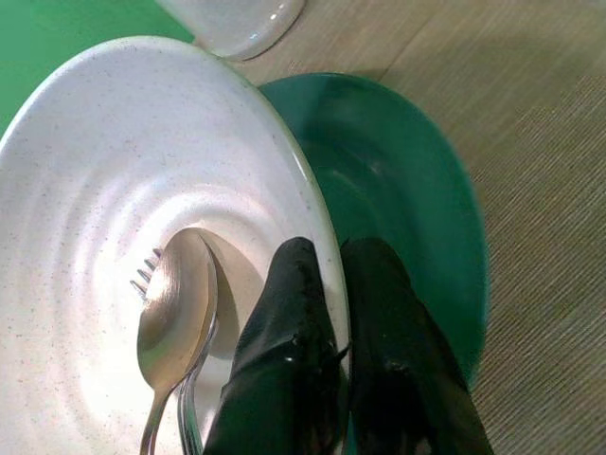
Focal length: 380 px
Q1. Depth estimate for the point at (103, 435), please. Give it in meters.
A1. That's 0.152 m.

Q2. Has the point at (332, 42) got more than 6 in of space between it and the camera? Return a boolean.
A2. true

